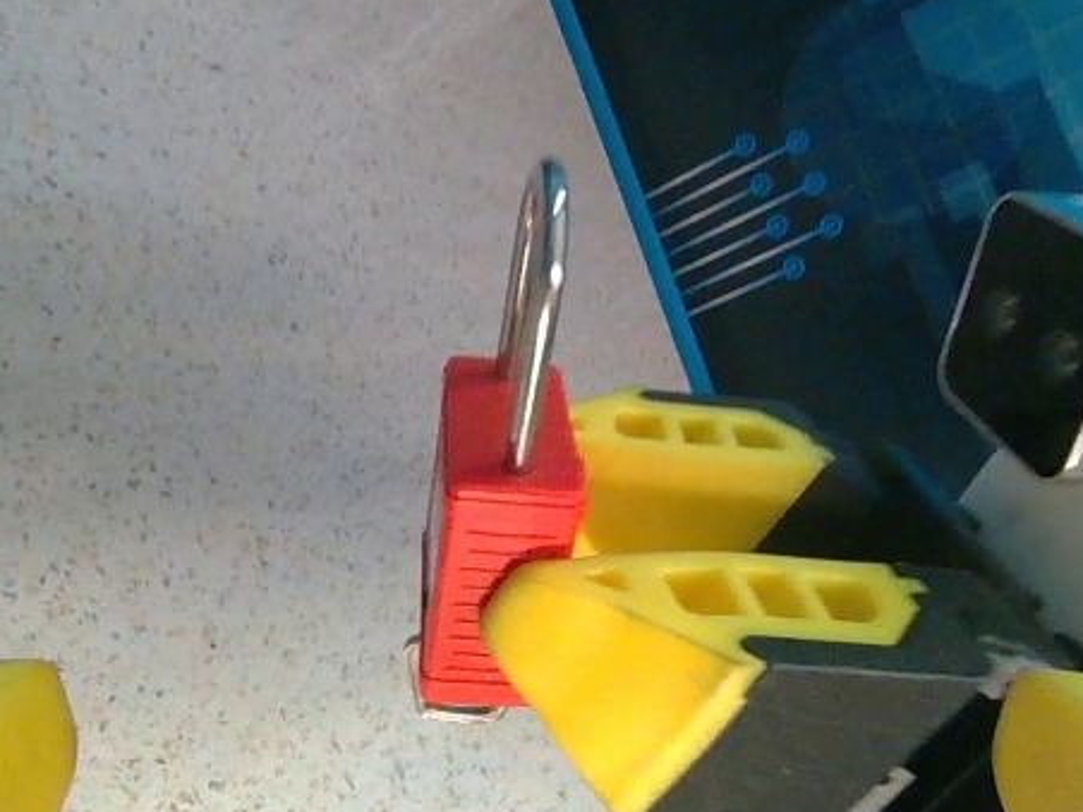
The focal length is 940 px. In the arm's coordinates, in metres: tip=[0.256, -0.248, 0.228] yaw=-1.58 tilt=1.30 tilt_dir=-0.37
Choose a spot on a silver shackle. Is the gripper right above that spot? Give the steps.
Silver shackle: at (535, 279)
Spot straight below the gripper: left of the image
Error right in the image ≈ 0.000 m
Error up in the image ≈ 0.060 m
Image right, in the arm's axes = (cos(yaw), sin(yaw)) = (cos(-1.58), sin(-1.58)) = (-0.009, -1.000)
Image up, in the arm's axes = (-sin(yaw), cos(yaw)) = (1.000, -0.009)
Move = error right · image right + error up · image up = 0.000 · (-0.009, -1.000) + 0.060 · (1.000, -0.009) = (0.060, -0.001) m
Goal = tip + move = (0.256, -0.248) + (0.060, -0.001) = (0.316, -0.249) m
Length of the move = √(0.060² + (-0.001)²) = 0.060 m
Lined up (within 0.02 m)? 0.060 ≥ 0.02, so no
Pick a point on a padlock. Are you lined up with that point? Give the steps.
Padlock: at (509, 482)
Spot straight below the gripper: left of the image
Error right in the image ≈ 0.014 m
Error up in the image ≈ 0.039 m
Image right, in the arm's axes = (cos(yaw), sin(yaw)) = (cos(-1.58), sin(-1.58)) = (-0.009, -1.000)
Image up, in the arm's axes = (-sin(yaw), cos(yaw)) = (1.000, -0.009)
Move = error right · image right + error up · image up = 0.014 · (-0.009, -1.000) + 0.039 · (1.000, -0.009) = (0.039, -0.014) m
Goal = tip + move = (0.256, -0.248) + (0.039, -0.014) = (0.295, -0.262) m
Length of the move = √(0.039² + (-0.014)²) = 0.041 m
Lined up (within 0.02 m)? 0.041 ≥ 0.02, so no
